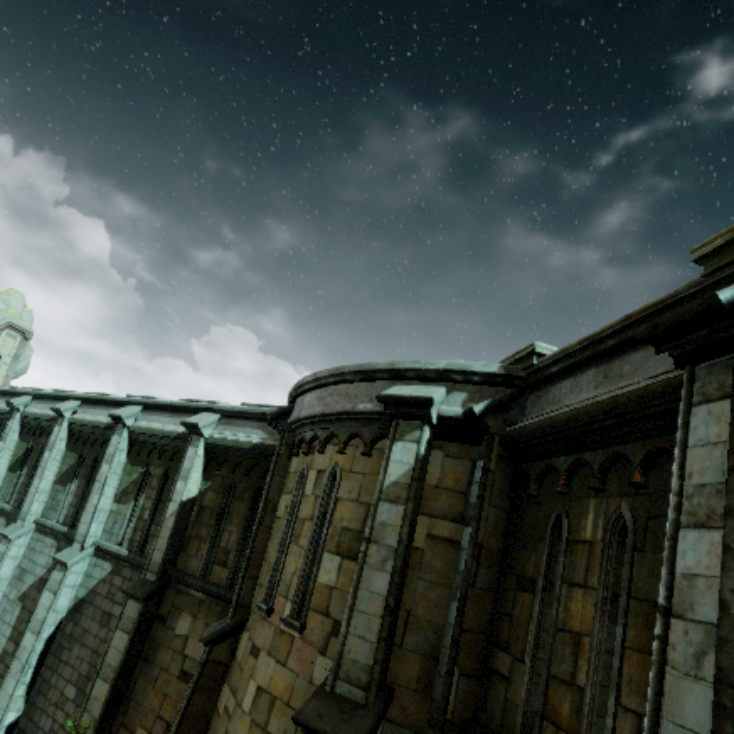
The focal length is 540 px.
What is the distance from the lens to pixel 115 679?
38.1 feet

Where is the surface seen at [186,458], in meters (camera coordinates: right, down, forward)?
(-4.96, 2.55, 14.05)

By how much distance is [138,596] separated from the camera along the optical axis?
1227cm

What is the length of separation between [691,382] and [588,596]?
7.53 ft

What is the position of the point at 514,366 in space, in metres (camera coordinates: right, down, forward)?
(1.96, 0.04, 7.60)

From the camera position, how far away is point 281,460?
10645 millimetres

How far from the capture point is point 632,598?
477 cm

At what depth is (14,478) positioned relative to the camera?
1883 cm

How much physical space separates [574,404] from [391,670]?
410cm

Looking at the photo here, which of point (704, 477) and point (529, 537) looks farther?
point (529, 537)

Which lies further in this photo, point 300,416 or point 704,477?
point 300,416

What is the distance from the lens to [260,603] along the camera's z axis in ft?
28.7

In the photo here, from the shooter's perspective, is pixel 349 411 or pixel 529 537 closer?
pixel 529 537

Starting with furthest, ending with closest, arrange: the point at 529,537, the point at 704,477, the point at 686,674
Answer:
the point at 529,537 > the point at 704,477 > the point at 686,674

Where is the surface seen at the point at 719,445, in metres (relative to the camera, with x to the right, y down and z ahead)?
(2.41, 0.57, 3.97)

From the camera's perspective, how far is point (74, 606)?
1411 cm

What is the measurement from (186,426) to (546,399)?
10.2 meters

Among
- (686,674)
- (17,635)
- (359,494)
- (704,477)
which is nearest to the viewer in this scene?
(686,674)

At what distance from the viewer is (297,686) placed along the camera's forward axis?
7.39 m

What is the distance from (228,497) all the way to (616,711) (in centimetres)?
1063

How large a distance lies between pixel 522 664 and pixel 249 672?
4.69 metres

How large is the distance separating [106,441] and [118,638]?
6.77 m

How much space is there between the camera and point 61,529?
1589 centimetres
